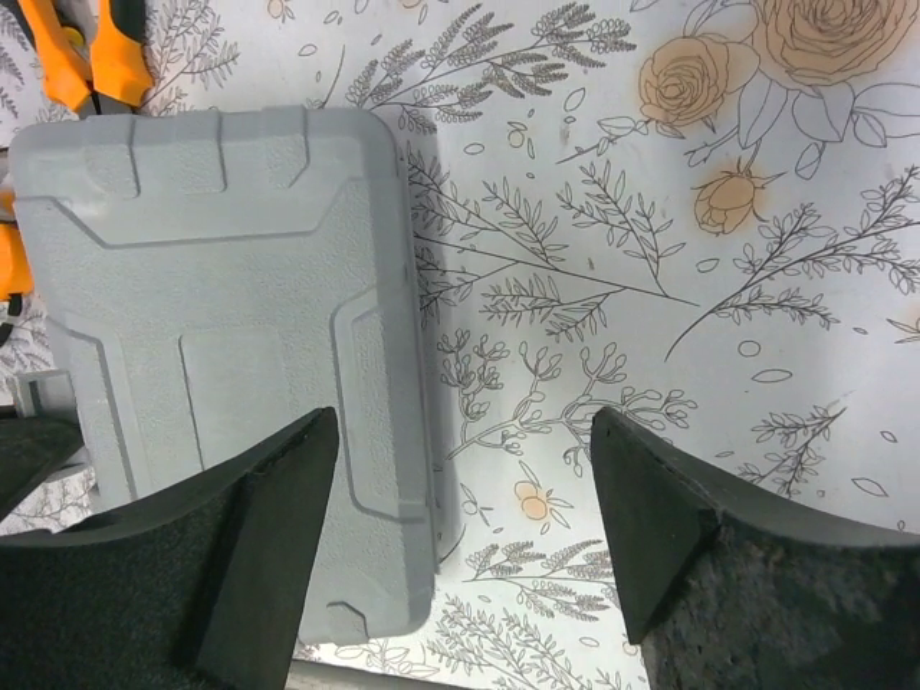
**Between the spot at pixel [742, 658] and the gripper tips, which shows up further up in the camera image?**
the gripper tips

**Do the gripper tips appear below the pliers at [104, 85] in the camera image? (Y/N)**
Y

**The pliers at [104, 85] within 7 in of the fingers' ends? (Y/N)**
N

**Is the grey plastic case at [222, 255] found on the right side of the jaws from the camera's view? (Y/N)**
N

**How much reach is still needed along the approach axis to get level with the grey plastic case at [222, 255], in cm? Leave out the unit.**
5.6

